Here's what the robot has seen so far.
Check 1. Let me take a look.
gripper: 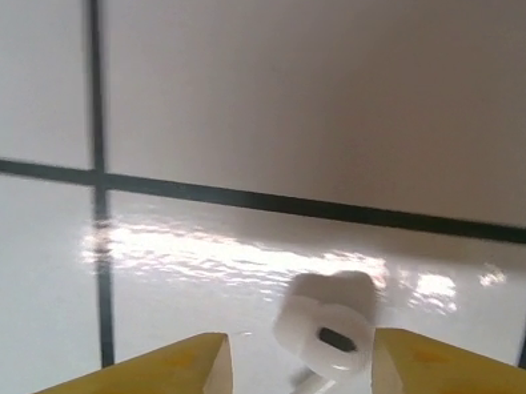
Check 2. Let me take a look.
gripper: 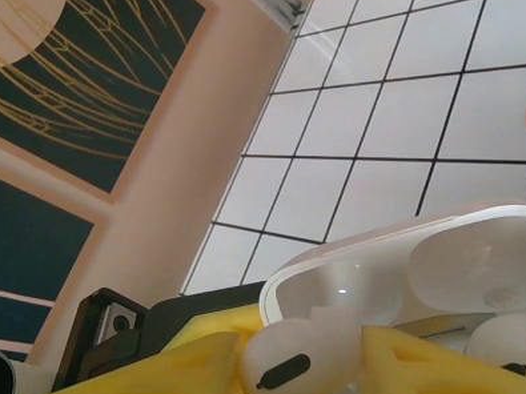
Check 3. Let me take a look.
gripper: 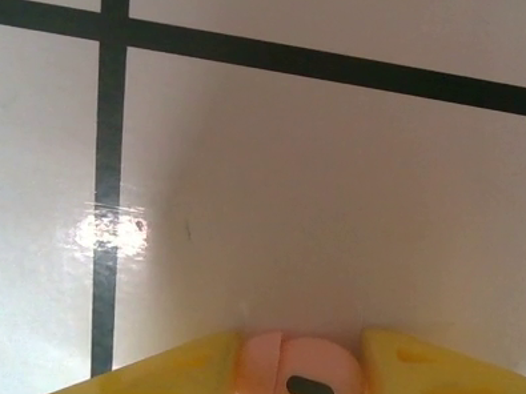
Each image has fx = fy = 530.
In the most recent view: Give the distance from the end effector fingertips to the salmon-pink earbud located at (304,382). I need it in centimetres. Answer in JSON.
{"answer_cm": 0.8}
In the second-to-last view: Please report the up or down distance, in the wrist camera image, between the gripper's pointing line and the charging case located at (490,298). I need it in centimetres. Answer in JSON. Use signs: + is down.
{"down_cm": -0.9}
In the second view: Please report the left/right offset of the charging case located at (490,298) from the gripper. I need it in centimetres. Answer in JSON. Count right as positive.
{"right_cm": 3.4}
